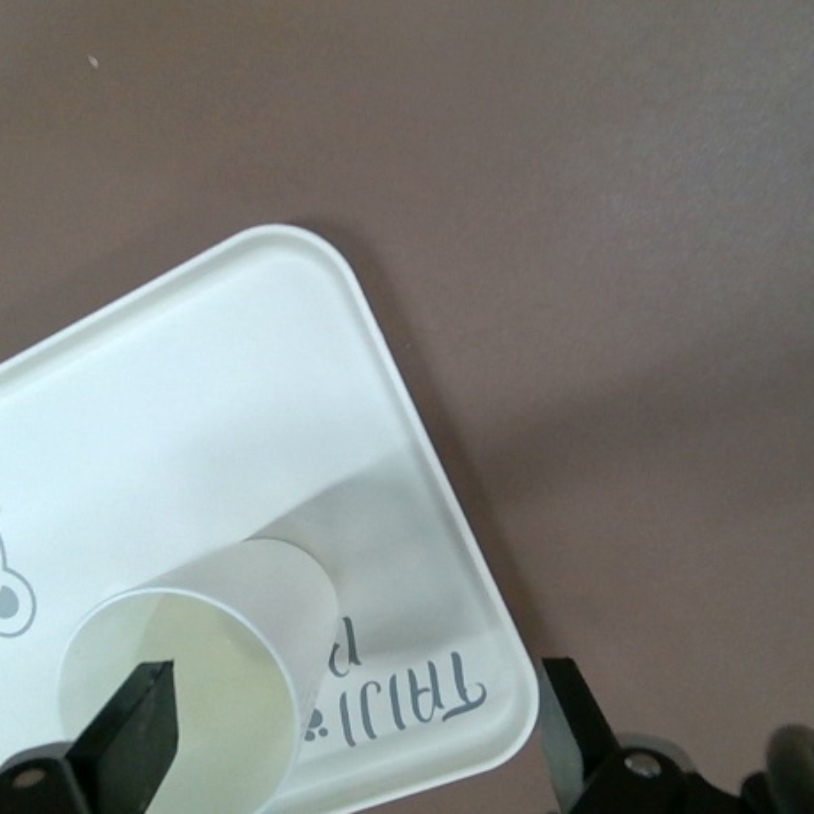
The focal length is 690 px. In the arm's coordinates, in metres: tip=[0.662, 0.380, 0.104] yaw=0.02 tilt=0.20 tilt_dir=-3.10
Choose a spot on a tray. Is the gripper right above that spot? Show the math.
Tray: at (227, 406)
Spot straight below the gripper: (422, 555)
Error right in the picture: about -0.074 m
Error up in the picture: about 0.056 m
Picture right, in the arm's axes = (cos(yaw), sin(yaw)) = (cos(0.02), sin(0.02)) = (1.000, 0.020)
Picture up, in the arm's axes = (-sin(yaw), cos(yaw)) = (-0.020, 1.000)
Move = error right * picture right + error up * picture up = -0.074 * (1.000, 0.020) + 0.056 * (-0.020, 1.000) = (-0.075, 0.055) m
Goal = tip + move = (0.662, 0.380) + (-0.075, 0.055) = (0.587, 0.435) m
Distance to move = sqrt((-0.075)^2 + 0.055^2) = 0.093 m
Lined up (within 0.02 m)? 0.093 >= 0.02, so no
